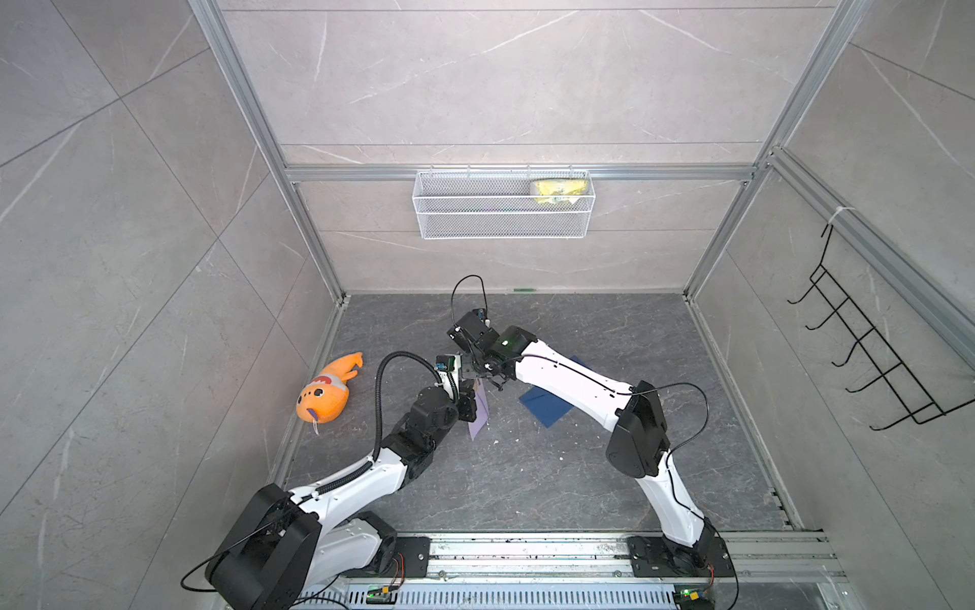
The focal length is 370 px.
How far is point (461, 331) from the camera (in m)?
0.673
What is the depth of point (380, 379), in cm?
64.1
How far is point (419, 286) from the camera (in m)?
1.268
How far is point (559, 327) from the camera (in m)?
1.143
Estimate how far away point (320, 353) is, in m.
1.146
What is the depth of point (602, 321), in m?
1.160
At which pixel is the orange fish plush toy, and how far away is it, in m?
(322, 399), 0.883 m
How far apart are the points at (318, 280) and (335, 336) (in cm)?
18.5
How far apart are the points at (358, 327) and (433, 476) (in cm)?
52.9
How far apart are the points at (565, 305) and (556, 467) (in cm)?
52.3
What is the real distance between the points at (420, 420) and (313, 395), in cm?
39.8
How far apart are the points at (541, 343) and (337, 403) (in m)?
0.557
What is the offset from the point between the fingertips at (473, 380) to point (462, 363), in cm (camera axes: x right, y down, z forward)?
-1.7, -4.9, -7.4
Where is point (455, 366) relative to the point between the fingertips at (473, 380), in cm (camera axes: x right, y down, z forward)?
-2.9, -4.6, -10.8
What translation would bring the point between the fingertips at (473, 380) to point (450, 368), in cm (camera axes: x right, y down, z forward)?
-3.7, -4.3, -12.2
